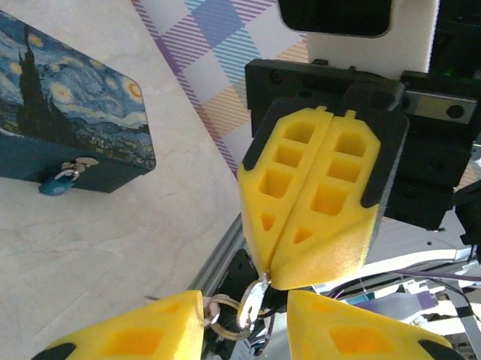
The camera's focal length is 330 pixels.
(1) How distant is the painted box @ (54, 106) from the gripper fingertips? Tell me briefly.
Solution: Estimated at 285 millimeters.
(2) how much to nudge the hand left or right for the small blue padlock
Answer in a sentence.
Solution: I'd say 185 millimeters left.
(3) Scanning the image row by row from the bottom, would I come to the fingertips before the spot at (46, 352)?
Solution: No.
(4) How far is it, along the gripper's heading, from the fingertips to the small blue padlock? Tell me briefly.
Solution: 226 millimeters along the approach axis.
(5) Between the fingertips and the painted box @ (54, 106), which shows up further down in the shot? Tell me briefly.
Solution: The fingertips are further down in the shot.
